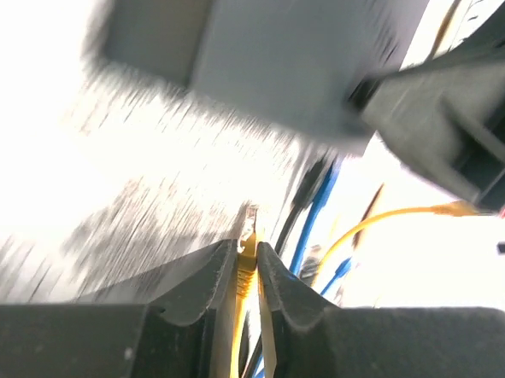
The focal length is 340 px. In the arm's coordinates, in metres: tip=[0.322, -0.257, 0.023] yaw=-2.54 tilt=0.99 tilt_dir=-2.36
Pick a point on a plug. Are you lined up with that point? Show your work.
Plug: pixel (249, 229)
Where the gripper would land if lowered vertically: (245, 248)
Gap right in the image ≈ 0.014 m
Gap up in the image ≈ -0.003 m
Image right, in the arm's axes = (cos(yaw), sin(yaw)) = (cos(-2.54), sin(-2.54)) = (-0.824, -0.566)
Image up, in the arm's axes = (-sin(yaw), cos(yaw)) = (0.566, -0.824)
Move = gap right × image right + gap up × image up = 0.014 × (-0.824, -0.566) + (-0.003) × (0.566, -0.824) = (-0.013, -0.005) m
Target = tip + move = (0.322, -0.257) + (-0.013, -0.005) = (0.309, -0.262) m
Length of the move = √((-0.013)² + (-0.005)²) = 0.014 m
Lined up (within 0.02 m)? 0.014 < 0.02, so yes
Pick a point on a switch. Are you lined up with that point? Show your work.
Switch: pixel (273, 51)
Where the gripper would land if lowered vertically: (245, 248)
Gap right in the image ≈ -0.018 m, after correcting for the viewing angle (in raw pixels, the point is right of the landing spot)
Gap up in the image ≈ 0.091 m
Image right, in the arm's axes = (cos(yaw), sin(yaw)) = (cos(-2.54), sin(-2.54)) = (-0.824, -0.566)
Image up, in the arm's axes = (-sin(yaw), cos(yaw)) = (0.566, -0.824)
Move = gap right × image right + gap up × image up = -0.018 × (-0.824, -0.566) + 0.091 × (0.566, -0.824) = (0.066, -0.065) m
Target = tip + move = (0.322, -0.257) + (0.066, -0.065) = (0.388, -0.322) m
Length of the move = √(0.066² + (-0.065)²) = 0.093 m
Lined up (within 0.02 m)? 0.093 ≥ 0.02, so no
